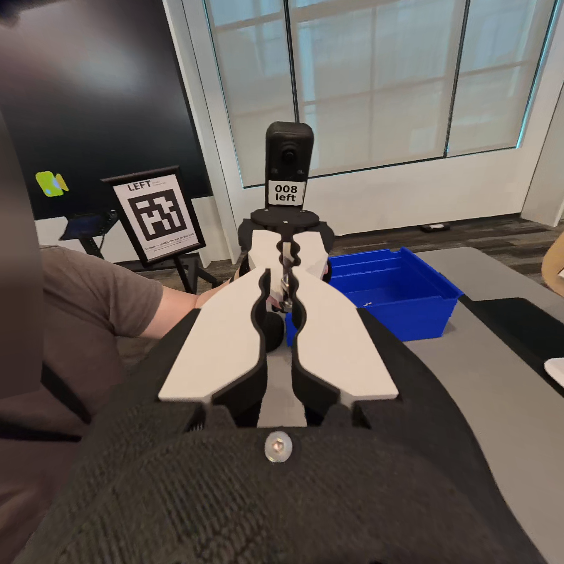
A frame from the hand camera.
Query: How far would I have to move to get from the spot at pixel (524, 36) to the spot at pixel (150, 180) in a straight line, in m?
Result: 3.466 m
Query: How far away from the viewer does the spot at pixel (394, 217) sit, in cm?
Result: 286.6 cm
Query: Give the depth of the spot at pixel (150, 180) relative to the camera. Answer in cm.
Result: 80.7 cm
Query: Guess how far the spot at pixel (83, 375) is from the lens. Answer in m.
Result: 0.342 m
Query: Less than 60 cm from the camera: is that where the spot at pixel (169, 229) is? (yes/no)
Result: No
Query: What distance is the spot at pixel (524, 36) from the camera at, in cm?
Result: 212.0 cm
